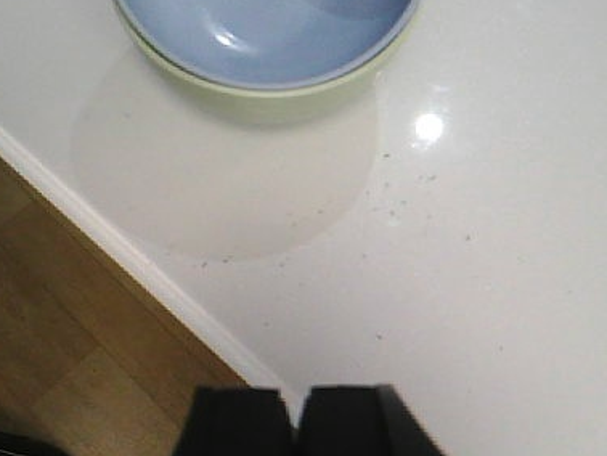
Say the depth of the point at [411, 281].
about 0.341 m
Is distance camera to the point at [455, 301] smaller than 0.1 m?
no
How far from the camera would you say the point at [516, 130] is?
about 0.375 m
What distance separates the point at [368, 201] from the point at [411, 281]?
about 0.042 m
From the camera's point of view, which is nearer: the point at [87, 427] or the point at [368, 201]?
the point at [368, 201]
